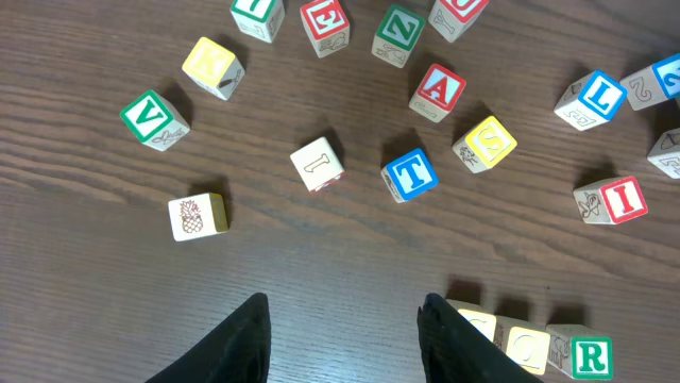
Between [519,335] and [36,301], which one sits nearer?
[519,335]

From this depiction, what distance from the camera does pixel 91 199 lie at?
0.277 meters

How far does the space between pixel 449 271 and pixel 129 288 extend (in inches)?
10.11

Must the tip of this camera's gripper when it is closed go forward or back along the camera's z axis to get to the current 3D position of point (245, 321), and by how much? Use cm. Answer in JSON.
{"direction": "back", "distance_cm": 2.0}

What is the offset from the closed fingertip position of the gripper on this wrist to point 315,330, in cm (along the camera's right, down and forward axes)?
(-2.1, 7.6, 17.8)

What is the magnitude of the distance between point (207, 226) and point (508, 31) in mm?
294

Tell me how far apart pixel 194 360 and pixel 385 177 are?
0.226 m

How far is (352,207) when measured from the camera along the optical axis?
281mm

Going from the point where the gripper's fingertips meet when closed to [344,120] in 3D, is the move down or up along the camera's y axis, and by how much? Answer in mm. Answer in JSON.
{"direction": "up", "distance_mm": 93}

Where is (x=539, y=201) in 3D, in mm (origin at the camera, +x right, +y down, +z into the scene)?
(163, 8, 285)

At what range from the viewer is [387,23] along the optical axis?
10.33 inches

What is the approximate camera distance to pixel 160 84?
0.937 feet

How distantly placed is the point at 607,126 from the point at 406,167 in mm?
187

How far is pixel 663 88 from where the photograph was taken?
26.4 cm

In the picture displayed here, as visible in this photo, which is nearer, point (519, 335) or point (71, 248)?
point (519, 335)

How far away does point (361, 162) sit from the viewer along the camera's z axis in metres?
0.284

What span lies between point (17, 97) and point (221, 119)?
0.170 meters

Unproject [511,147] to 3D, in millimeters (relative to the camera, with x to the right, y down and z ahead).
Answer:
(126, -33, 257)

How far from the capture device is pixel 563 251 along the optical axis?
0.282 meters

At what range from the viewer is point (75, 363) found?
0.267 meters

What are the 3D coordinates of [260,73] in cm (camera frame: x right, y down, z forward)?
(-6.8, -9.9, 28.8)

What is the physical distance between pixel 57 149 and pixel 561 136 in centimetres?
41.8

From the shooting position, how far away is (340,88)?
0.946ft

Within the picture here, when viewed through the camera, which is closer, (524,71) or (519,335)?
(519,335)

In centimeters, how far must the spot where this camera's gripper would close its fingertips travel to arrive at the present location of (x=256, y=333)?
2.4
